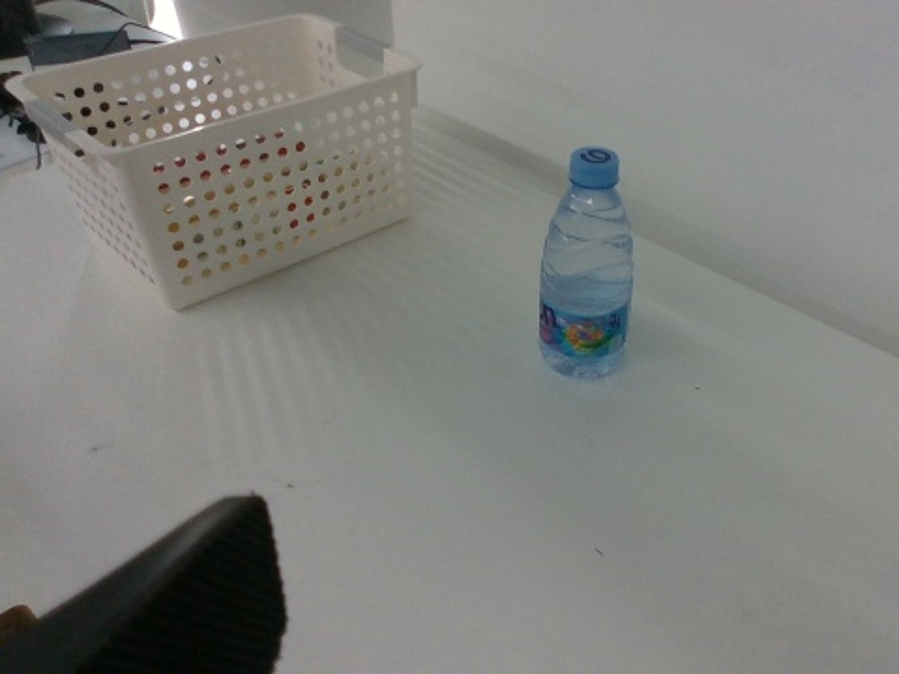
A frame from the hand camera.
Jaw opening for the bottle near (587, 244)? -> The width across the bottle near (587, 244) works out to 2.4 inches.
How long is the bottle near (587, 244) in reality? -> The span of the bottle near (587, 244) along its longest direction is 6.5 inches.
